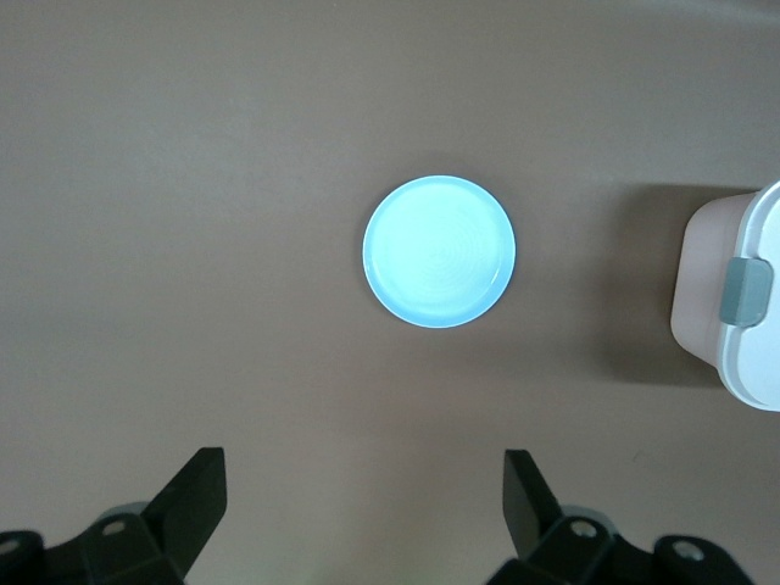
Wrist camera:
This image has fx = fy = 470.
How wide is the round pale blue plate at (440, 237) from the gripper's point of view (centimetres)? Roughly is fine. Approximately 19 cm
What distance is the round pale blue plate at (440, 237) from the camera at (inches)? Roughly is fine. Approximately 23 in
